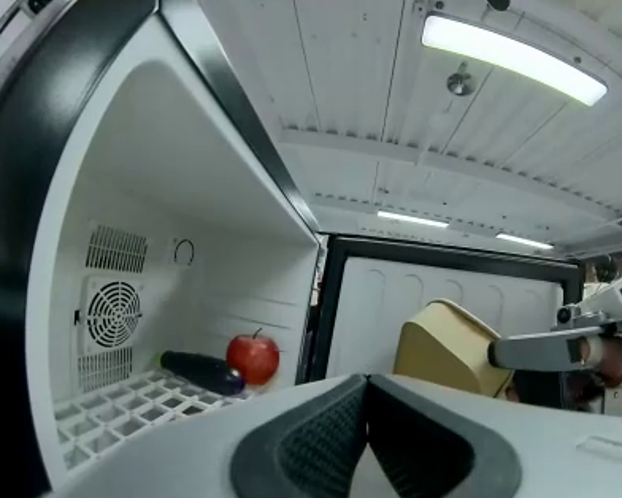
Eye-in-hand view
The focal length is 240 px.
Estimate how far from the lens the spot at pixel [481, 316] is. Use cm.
27.9 centimeters
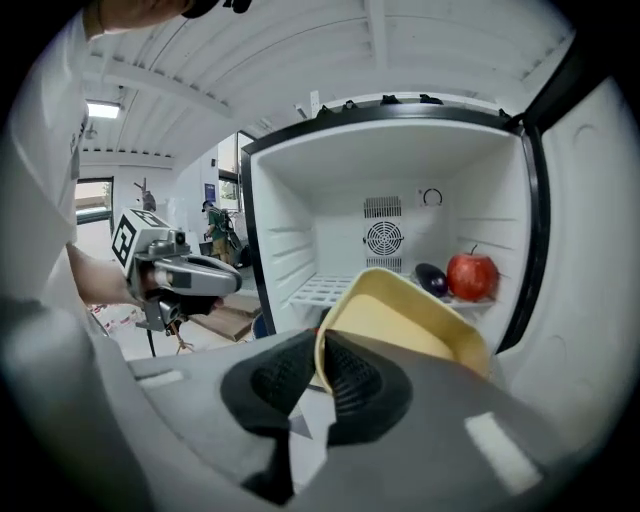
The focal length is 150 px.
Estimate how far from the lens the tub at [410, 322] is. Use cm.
13.3 centimeters
